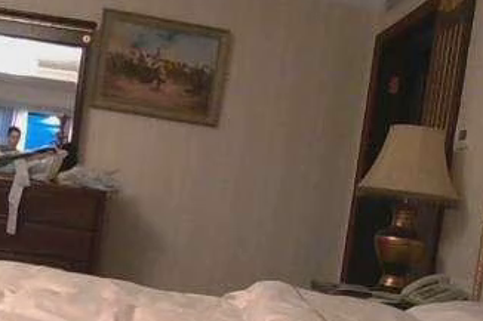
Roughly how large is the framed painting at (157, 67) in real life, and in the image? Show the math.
Physical size ≈ 82.1 cm
Edge pixels: (96, 57), (223, 79)
Size in the image = √((223 − 96)² + (79 − 57)²) = 129 px
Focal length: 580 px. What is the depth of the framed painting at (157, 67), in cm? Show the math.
Distance = focal length × physical size ÷ size in the image = 580 × 82.1 ÷ 129 = 369.1 cm
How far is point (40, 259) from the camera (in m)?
3.23
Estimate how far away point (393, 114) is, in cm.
372.6
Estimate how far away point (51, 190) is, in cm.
321.3
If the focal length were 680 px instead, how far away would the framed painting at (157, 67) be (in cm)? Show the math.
Distance = focal length × physical size ÷ size in the image = 680 × 82.1 ÷ 129 = 432.8 cm
